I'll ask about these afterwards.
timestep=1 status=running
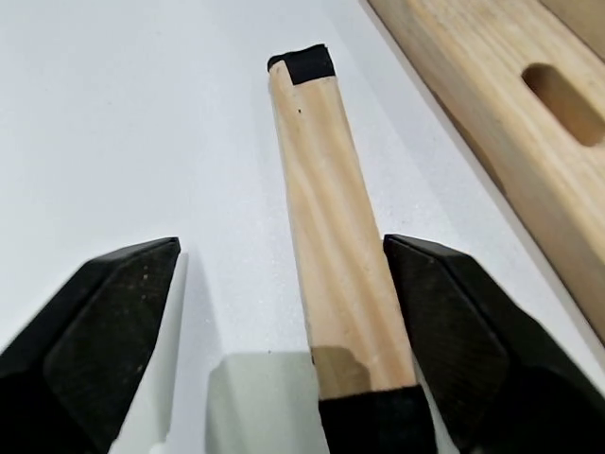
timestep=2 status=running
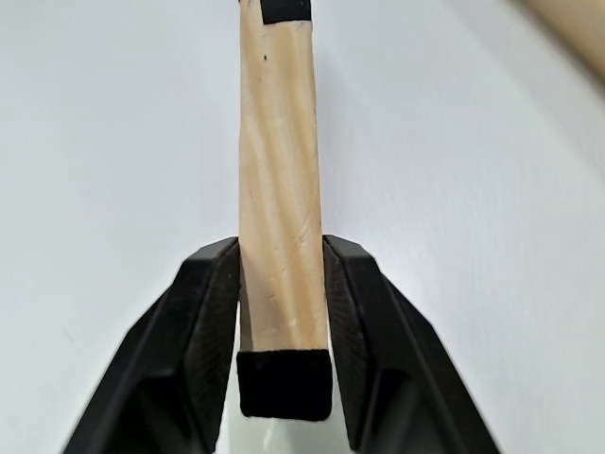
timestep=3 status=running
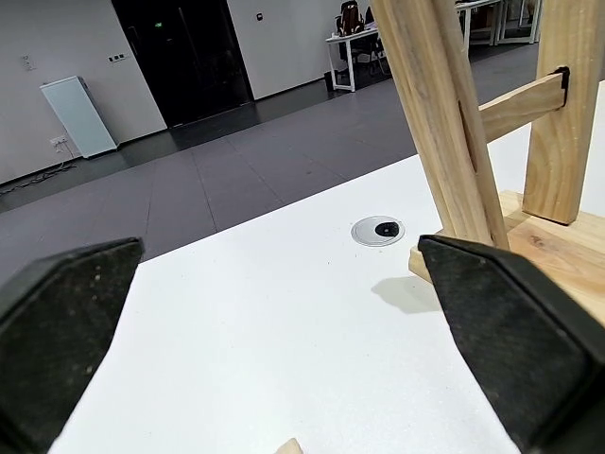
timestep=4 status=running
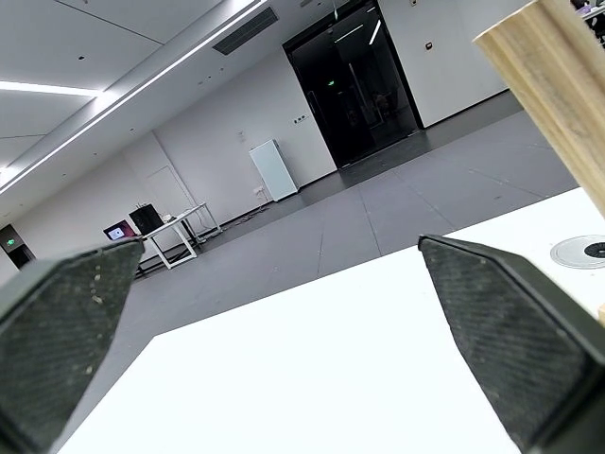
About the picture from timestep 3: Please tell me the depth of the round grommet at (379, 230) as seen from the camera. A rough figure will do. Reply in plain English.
The depth of the round grommet at (379, 230) is 37 centimeters.
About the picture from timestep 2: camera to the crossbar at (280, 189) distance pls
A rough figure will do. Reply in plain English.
The distance from the camera to the crossbar at (280, 189) is 9 centimeters.
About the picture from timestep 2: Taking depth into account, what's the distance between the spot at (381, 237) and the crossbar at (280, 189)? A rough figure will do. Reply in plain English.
Measured point to point, the spot at (381, 237) and the crossbar at (280, 189) are 5 centimeters apart.
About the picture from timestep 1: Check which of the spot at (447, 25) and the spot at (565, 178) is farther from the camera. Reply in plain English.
Of the spot at (447, 25) and the spot at (565, 178), the one sitting further away is the spot at (447, 25).
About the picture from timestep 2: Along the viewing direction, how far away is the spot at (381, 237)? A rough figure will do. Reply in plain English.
The spot at (381, 237) has a depth from the camera of 12 centimeters.
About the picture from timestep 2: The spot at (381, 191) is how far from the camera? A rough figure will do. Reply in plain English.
The z-distance from the camera to the spot at (381, 191) is 13 centimeters.
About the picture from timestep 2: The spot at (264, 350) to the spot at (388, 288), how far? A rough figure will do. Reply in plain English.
The vector from the spot at (264, 350) to the spot at (388, 288) has a length of 4 centimeters.
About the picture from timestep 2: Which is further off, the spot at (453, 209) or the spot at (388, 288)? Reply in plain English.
Between the spot at (453, 209) and the spot at (388, 288), the one lying at greater depth is the spot at (453, 209).
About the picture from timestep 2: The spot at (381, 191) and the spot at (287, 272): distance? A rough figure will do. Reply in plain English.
distance from the spot at (381, 191) to the spot at (287, 272) is roughly 7 centimeters
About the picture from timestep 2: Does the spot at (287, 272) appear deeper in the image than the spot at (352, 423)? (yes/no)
Yes
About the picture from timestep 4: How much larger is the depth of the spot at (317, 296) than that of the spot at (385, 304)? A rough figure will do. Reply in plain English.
From the viewpoint, the spot at (317, 296) is farther than the spot at (385, 304) by approximately 12 centimeters.
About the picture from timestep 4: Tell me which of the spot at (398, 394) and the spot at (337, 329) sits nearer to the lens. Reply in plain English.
Looking at the spot at (398, 394) and the spot at (337, 329), what sits nearer the lens is the spot at (398, 394).
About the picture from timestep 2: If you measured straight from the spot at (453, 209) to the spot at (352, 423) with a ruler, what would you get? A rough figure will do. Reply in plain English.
The 3D distance between the spot at (453, 209) and the spot at (352, 423) comes to 10 centimeters.
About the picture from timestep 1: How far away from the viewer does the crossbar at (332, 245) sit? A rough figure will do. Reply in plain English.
From where the picture was taken, the crossbar at (332, 245) is about 8 centimeters away.
